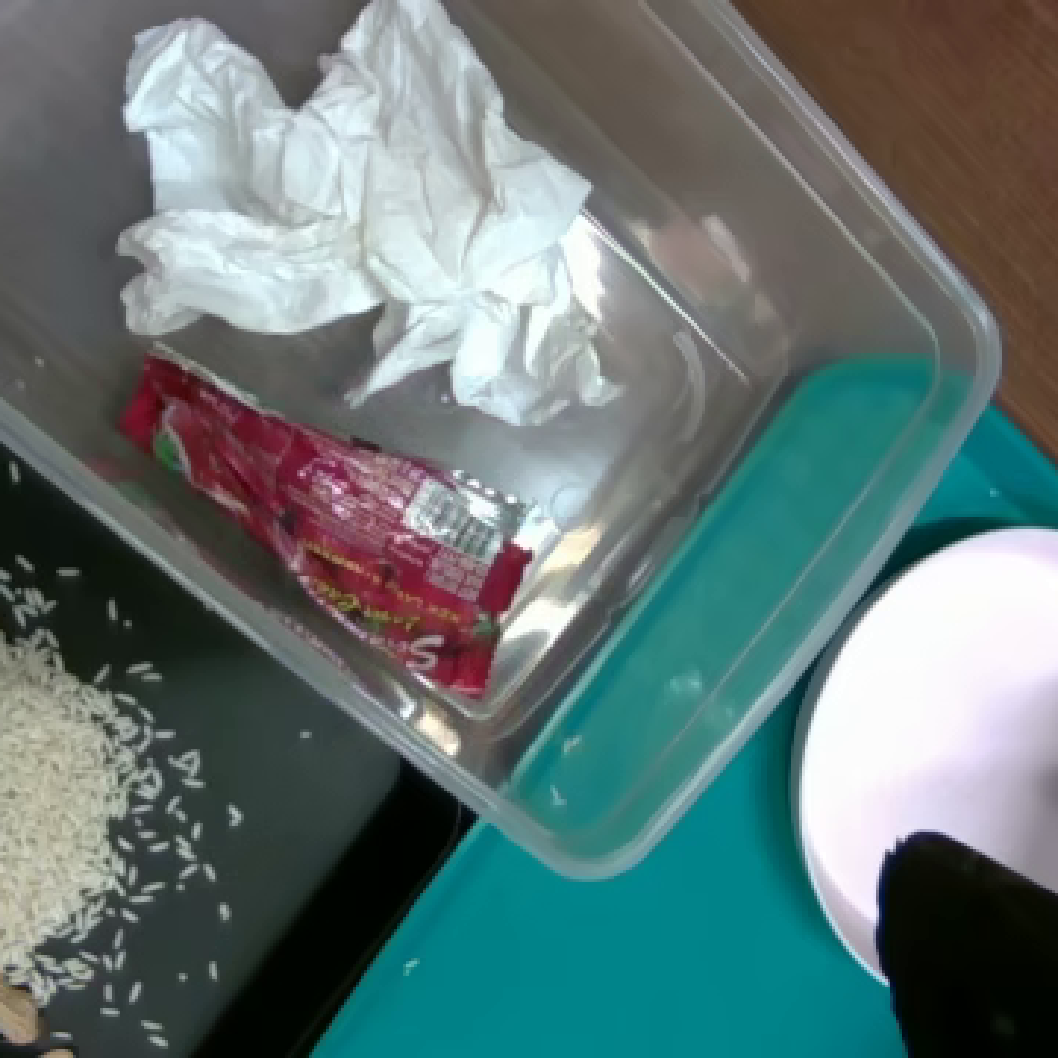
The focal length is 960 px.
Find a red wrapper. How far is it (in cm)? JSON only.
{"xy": [383, 530], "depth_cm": 30.4}
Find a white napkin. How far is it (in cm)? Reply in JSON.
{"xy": [351, 204], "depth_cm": 26.2}
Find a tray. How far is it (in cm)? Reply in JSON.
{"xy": [677, 959], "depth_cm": 35.5}
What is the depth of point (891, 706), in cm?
36.5
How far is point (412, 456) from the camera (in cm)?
31.4
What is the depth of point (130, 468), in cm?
28.7
